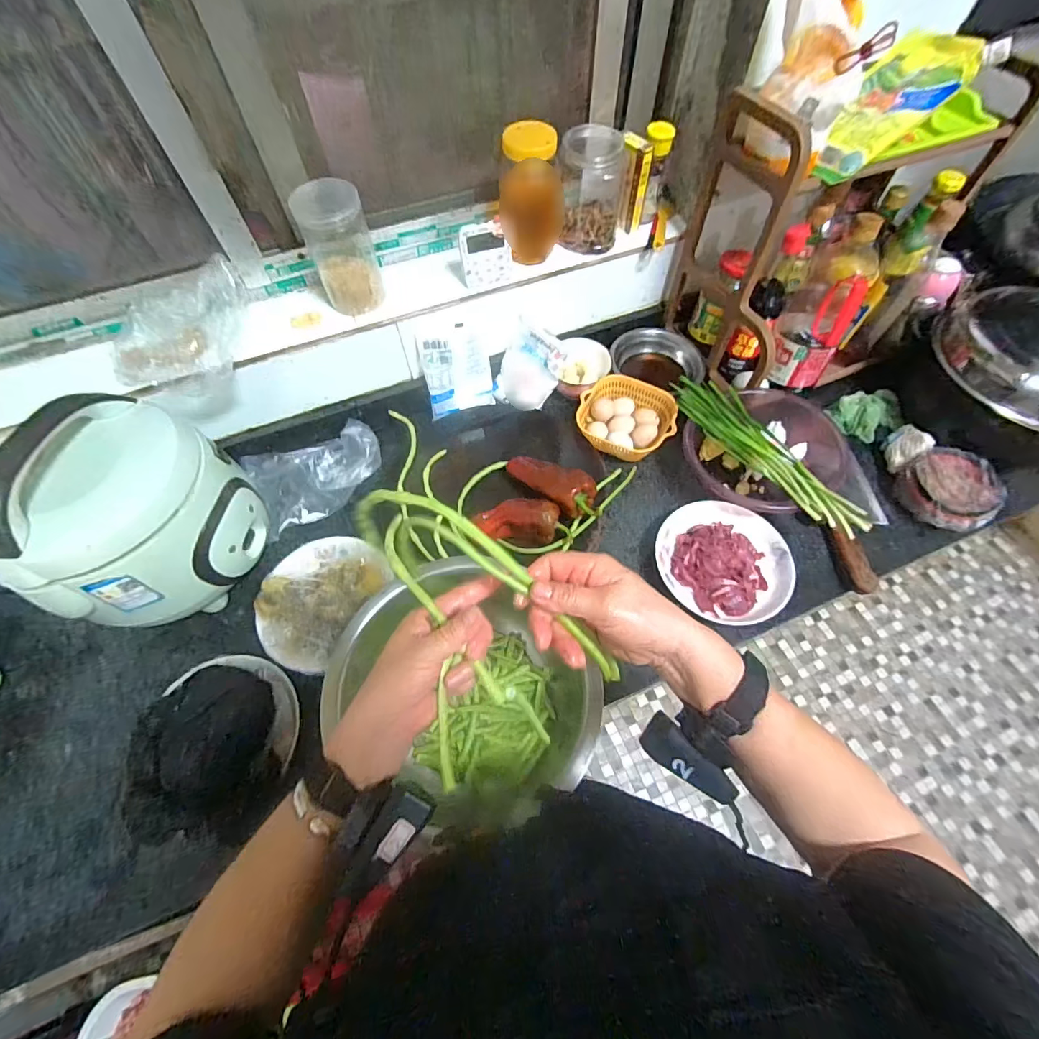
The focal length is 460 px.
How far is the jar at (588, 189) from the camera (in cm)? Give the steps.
Edge pixels: (592, 123), (592, 255)
Real span ≈ 20.1 cm
Span in pixels = 255 - 123 = 132 px
Depth = focal length · real span / span in pixels = 460 · 20.1 / 132 = 70.0 cm
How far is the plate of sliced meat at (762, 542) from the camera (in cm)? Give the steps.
Edge pixels: (656, 563), (795, 563)
Real span ≈ 19.5 cm
Span in pixels = 795 - 656 = 139 px
Depth = focal length · real span / span in pixels = 460 · 19.5 / 139 = 64.5 cm
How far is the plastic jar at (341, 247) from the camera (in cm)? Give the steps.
Edge pixels: (316, 179), (365, 314)
Real span ≈ 19.4 cm
Span in pixels = √((365 - 316)² + (314 - 179)²) = 144 px
Depth = focal length · real span / span in pixels = 460 · 19.4 / 144 = 62.0 cm
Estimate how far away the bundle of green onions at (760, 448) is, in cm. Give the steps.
Edge pixels: (680, 378), (854, 538)
Real span ≈ 34.5 cm
Span in pixels = √((854 - 680)² + (538 - 378)²) = 236 px
Depth = focal length · real span / span in pixels = 460 · 34.5 / 236 = 67.2 cm
